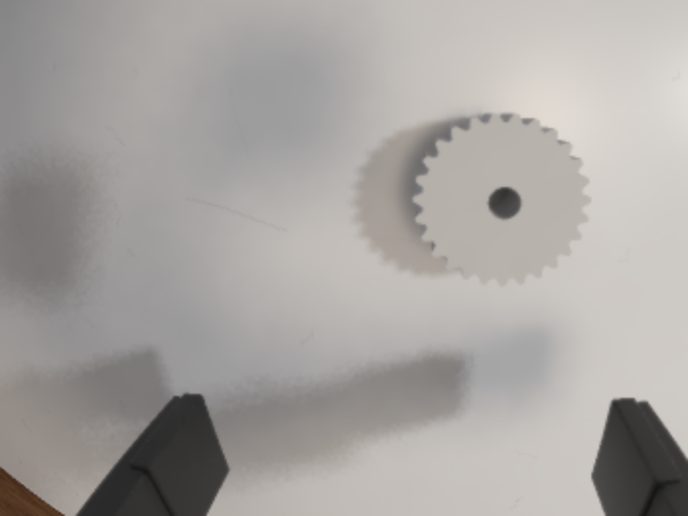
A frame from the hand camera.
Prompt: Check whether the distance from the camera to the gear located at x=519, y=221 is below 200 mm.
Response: yep

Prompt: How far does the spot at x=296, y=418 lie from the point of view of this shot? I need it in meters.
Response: The depth is 0.152 m.

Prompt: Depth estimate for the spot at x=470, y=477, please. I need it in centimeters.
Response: I'd estimate 14.7 cm.

